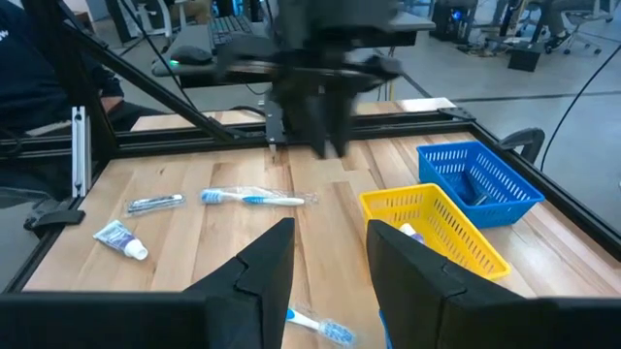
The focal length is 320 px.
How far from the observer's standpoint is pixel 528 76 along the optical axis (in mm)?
3385

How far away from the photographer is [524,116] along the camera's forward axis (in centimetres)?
262.0

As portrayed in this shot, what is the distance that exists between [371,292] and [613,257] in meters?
0.32

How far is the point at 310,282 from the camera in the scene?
0.37m

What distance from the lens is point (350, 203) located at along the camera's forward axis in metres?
0.48

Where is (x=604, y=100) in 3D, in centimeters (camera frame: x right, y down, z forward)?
(276.9, -71.0, 290.4)

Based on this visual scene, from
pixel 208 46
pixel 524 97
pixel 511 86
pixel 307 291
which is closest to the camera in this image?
pixel 307 291

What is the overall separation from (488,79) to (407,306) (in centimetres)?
391.2

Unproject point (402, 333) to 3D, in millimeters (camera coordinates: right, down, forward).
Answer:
(23, 39, 77)

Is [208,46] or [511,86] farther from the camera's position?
[511,86]

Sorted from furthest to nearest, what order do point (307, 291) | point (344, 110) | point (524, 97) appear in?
point (524, 97) > point (307, 291) > point (344, 110)

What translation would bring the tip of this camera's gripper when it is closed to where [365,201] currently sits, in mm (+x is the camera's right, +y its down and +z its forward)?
(64, 13, 298)

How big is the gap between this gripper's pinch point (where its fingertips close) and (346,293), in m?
0.28

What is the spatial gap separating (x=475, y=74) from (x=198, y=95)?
351.0 centimetres

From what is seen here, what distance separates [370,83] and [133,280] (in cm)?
34.9

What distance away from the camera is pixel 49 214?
0.46 m

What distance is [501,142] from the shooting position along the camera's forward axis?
57.2 centimetres

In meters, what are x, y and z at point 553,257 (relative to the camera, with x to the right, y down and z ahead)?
(0.312, 0.103, 0.395)

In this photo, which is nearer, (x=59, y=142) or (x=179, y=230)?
(x=179, y=230)

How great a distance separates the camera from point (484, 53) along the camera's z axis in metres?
4.00

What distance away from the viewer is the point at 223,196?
19.22 inches

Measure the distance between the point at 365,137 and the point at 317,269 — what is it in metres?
0.34

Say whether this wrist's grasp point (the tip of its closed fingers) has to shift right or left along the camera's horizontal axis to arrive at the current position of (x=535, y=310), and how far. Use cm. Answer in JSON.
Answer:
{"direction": "right", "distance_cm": 1.7}

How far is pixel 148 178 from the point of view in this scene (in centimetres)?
53.8

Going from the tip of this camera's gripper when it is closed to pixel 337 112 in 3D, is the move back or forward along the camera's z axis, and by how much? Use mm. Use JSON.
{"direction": "forward", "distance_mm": 184}

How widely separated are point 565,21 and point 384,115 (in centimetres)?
455.1

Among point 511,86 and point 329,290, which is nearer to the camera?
point 329,290
